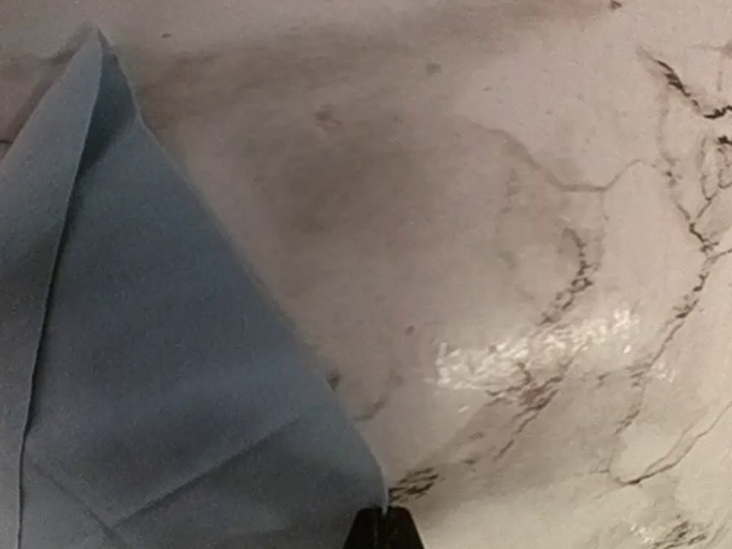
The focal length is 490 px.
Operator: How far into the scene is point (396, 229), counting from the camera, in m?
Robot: 0.083 m.
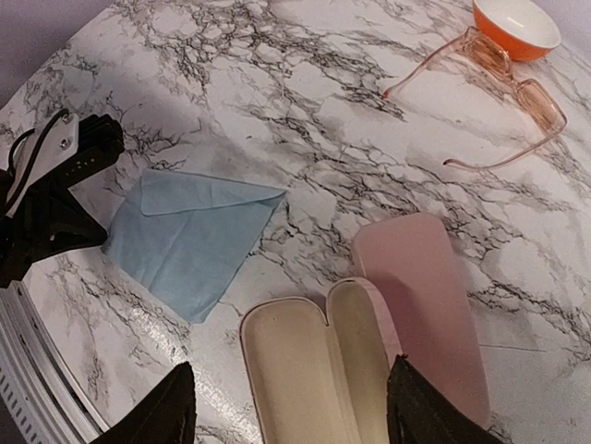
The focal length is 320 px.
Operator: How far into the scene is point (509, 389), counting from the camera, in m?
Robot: 0.185 m.
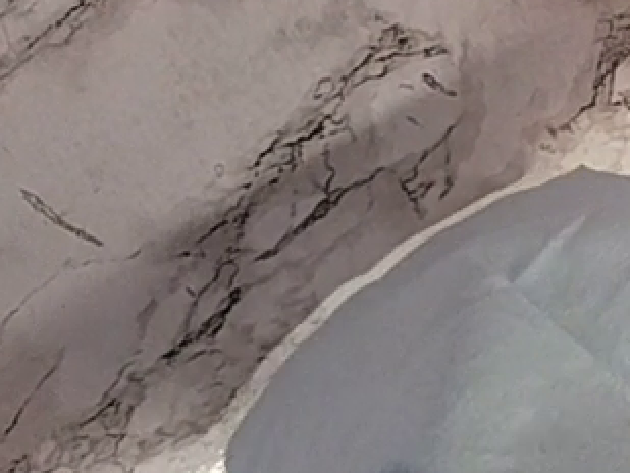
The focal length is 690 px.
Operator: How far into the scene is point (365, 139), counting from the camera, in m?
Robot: 0.212 m.
